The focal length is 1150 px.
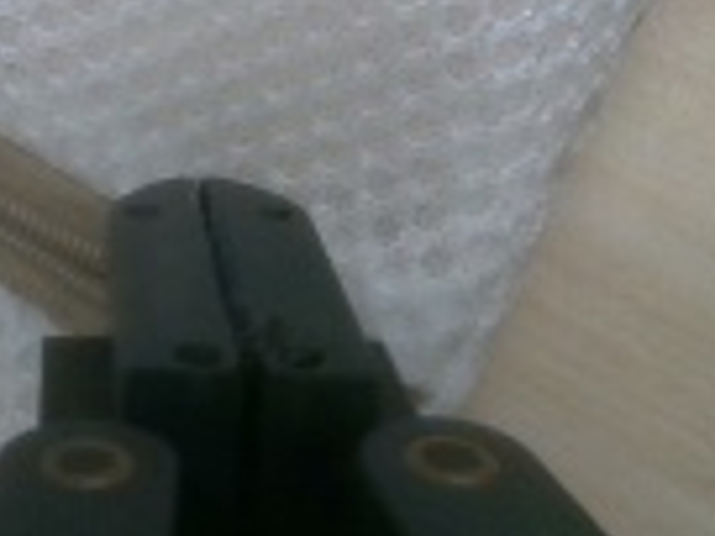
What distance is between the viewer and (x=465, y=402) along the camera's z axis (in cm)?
11.4

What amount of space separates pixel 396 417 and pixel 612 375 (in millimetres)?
47

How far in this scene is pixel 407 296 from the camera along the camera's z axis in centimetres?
10.7

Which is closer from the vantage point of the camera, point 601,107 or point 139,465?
point 139,465

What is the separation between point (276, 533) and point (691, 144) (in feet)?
0.20

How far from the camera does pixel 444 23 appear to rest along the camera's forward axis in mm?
107

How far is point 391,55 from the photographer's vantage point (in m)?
0.11

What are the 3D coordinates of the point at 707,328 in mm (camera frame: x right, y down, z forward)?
(31, 5, 116)

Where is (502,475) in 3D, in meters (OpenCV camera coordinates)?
(0.008, 0.012, 0.069)

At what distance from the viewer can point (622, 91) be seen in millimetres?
116

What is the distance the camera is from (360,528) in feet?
0.23

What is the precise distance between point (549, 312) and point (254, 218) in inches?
1.52

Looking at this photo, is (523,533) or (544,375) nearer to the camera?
(523,533)

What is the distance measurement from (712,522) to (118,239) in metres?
0.06

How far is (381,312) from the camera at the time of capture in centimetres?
10.4

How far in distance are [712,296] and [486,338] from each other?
0.02 meters

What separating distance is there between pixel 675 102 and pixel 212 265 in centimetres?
5.3

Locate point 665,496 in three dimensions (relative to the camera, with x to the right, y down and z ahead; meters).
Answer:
(0.027, 0.021, 0.116)

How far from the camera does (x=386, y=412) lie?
73 mm

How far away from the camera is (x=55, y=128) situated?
98 mm
